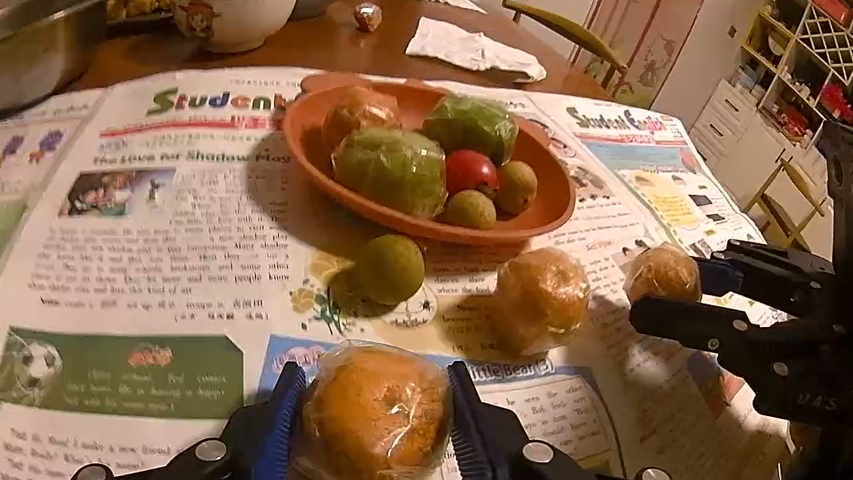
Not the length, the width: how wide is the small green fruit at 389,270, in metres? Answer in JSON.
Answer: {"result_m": 0.027}
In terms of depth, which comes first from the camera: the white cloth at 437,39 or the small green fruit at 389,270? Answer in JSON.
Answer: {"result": "small green fruit"}
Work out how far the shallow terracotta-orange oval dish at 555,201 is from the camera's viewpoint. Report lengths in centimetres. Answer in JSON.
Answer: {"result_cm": 20.5}
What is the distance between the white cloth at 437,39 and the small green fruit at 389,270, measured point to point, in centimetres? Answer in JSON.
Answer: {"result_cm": 37.9}
